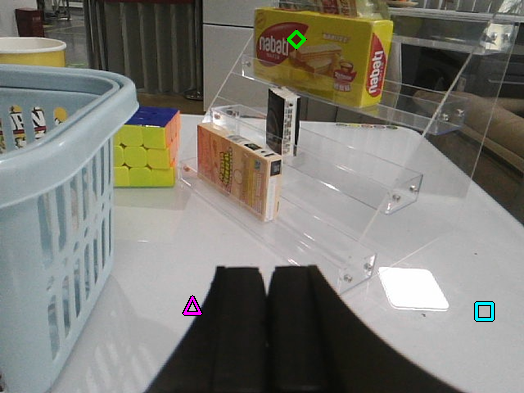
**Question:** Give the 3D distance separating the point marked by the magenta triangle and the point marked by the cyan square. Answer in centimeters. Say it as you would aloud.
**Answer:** Twenty-seven centimetres.

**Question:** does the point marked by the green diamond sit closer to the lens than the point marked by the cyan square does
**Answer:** No.

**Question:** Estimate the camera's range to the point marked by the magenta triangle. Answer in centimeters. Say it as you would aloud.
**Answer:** Thirty-seven centimetres.

